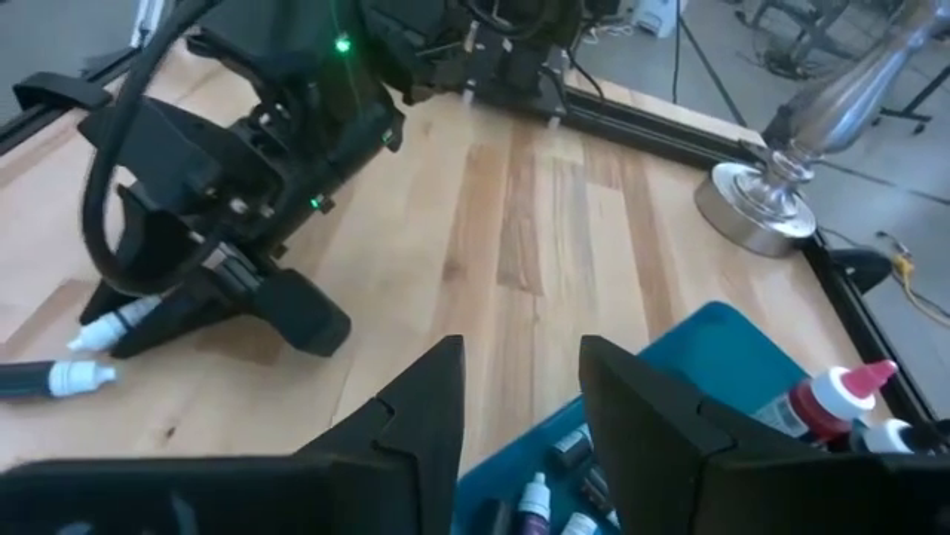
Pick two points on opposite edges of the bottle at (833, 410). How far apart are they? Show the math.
True size ≈ 3.3 cm
Edges: (818, 377), (843, 432)
Apparent size = √((843 - 818)² + (432 - 377)²) = 60 px
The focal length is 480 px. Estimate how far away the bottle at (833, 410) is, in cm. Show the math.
Distance from the camera = focal length × true size / apparent size = 480 × 3.3 / 60 = 26.4 cm
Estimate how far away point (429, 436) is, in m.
0.068
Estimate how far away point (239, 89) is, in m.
0.461
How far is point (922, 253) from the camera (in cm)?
256.3
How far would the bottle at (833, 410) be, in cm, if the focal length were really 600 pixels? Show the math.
Distance from the camera = focal length × true size / apparent size = 600 × 3.3 / 60 = 33.0 cm
